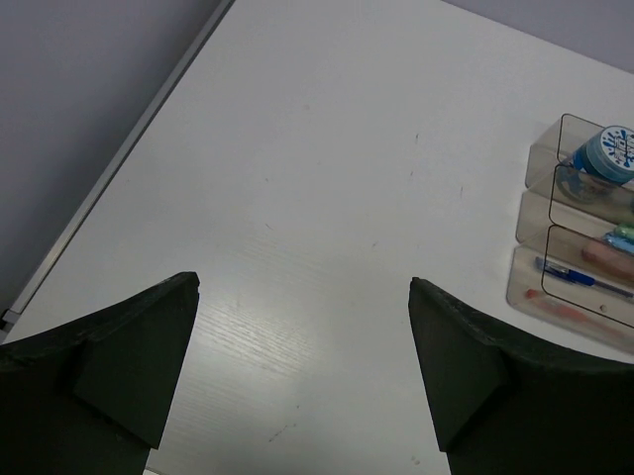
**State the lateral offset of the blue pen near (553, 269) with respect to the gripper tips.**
Approximately 0.27 m right.

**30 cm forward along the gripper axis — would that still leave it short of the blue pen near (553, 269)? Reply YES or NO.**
NO

